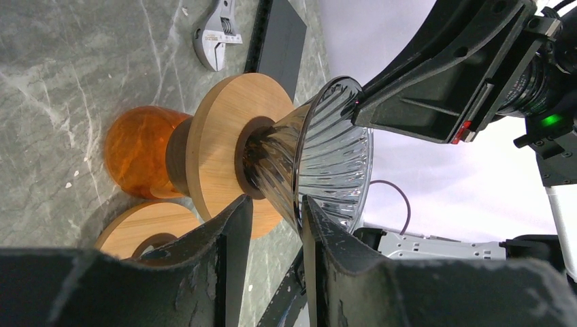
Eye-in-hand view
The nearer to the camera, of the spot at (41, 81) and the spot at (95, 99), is the spot at (41, 81).
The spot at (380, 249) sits fifty-five centimetres from the camera.
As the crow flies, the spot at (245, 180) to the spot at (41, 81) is seventeen centimetres.
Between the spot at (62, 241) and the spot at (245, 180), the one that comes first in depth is the spot at (245, 180).
